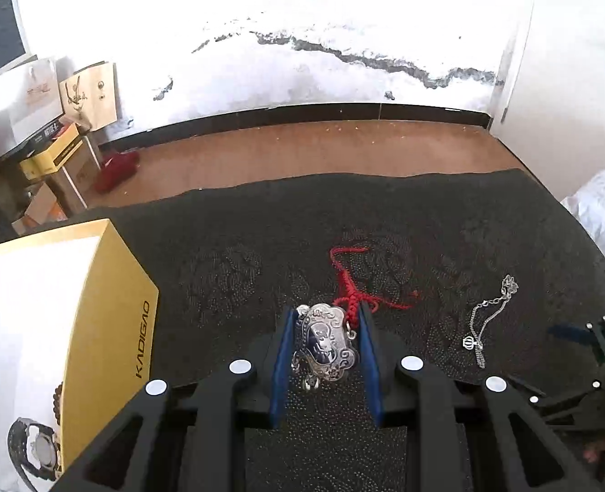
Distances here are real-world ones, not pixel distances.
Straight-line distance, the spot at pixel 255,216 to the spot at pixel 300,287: 4.5 inches.
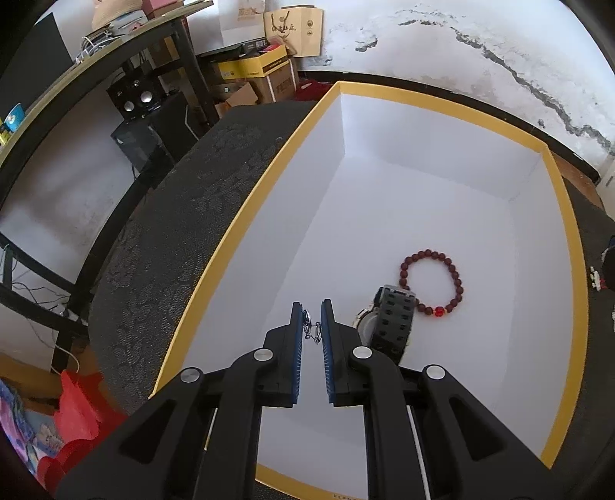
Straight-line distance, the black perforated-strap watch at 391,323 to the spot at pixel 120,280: 13.5 inches.
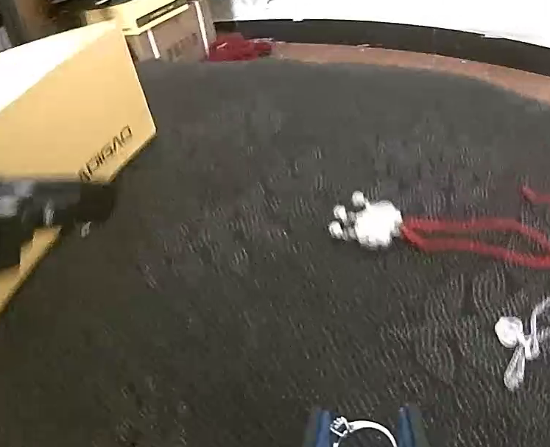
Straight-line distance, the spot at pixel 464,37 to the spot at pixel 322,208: 54.8 inches.
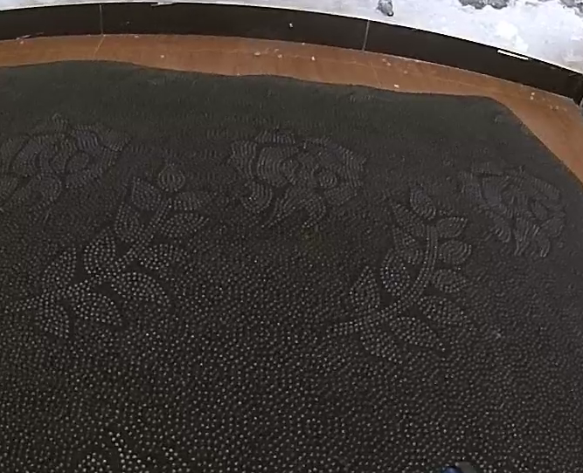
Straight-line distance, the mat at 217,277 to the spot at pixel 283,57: 52.9 inches.
